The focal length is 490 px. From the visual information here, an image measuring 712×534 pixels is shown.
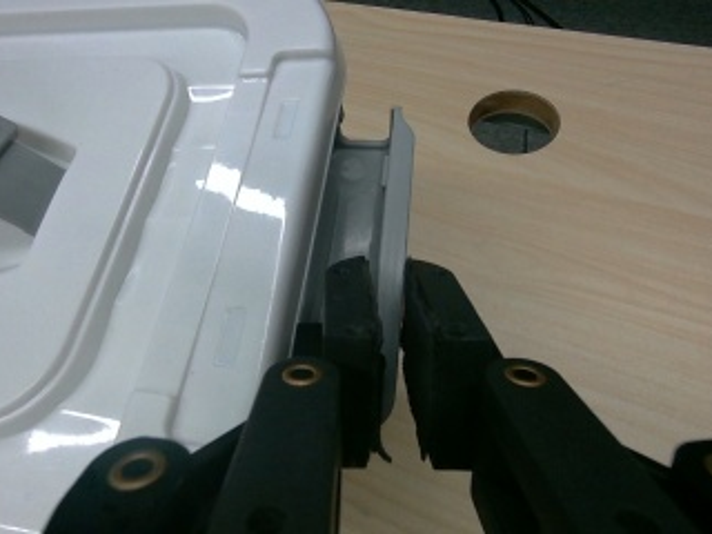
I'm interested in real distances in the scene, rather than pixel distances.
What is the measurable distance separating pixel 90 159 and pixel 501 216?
18.5 centimetres

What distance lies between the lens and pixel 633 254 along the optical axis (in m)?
0.227

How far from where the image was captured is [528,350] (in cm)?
21.2

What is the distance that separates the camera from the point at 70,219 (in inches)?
5.76

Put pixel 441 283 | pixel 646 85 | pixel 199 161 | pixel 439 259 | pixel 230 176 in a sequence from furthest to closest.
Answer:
pixel 646 85 > pixel 439 259 > pixel 199 161 > pixel 230 176 > pixel 441 283

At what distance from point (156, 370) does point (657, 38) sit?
1446mm

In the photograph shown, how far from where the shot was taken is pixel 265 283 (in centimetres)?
9.4

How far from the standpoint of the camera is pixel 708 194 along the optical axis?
23.8cm

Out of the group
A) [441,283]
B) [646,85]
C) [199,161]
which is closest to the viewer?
[441,283]

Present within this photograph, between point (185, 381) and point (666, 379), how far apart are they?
19.4 cm

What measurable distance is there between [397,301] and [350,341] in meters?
0.028

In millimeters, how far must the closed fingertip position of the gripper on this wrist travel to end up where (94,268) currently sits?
78

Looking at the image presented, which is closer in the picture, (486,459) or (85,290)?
(486,459)

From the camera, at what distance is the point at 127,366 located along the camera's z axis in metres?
0.108

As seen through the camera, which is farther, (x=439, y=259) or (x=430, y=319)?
(x=439, y=259)

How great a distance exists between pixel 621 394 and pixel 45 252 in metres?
0.215

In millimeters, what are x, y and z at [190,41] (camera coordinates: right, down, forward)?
(-63, -86, 182)

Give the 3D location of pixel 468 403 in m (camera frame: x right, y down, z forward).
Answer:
(0.018, 0.022, 0.076)

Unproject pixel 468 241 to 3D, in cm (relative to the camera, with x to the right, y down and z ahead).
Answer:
(5.6, -1.3, 24.2)

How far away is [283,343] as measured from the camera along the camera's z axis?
9.1 centimetres

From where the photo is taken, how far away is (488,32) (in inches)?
12.50

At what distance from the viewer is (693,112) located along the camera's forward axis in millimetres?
263

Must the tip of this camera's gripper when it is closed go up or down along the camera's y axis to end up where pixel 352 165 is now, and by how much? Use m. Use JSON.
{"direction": "up", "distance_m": 0.039}

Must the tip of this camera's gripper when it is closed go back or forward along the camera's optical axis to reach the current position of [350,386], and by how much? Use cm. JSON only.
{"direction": "back", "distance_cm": 3.6}

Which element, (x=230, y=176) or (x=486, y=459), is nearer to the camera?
(x=486, y=459)

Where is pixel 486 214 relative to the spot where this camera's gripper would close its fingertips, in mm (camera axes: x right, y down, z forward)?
(60, -33, 136)
